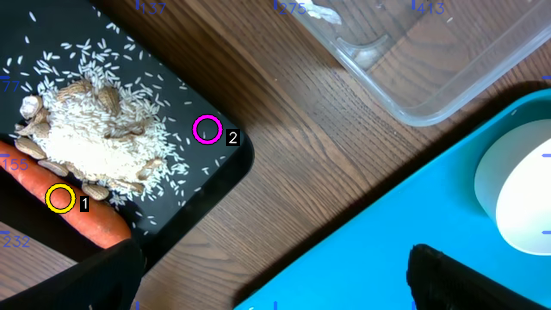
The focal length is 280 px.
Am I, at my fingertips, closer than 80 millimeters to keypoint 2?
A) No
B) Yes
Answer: A) No
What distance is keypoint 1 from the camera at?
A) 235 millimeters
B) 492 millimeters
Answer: A) 235 millimeters
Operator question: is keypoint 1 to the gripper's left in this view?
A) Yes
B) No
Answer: A) Yes
